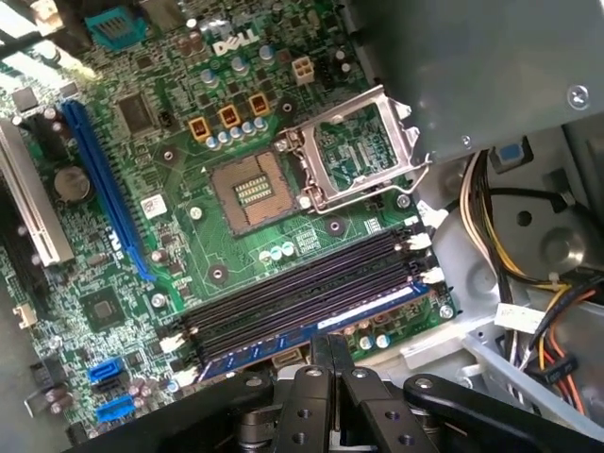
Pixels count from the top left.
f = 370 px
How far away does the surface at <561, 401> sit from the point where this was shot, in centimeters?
14.6 cm
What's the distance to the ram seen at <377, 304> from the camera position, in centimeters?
19.5 cm
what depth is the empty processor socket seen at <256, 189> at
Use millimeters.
218 mm
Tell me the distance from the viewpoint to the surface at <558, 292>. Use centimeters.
20.1 cm
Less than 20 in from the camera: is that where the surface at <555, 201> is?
yes
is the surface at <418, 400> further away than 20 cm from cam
no
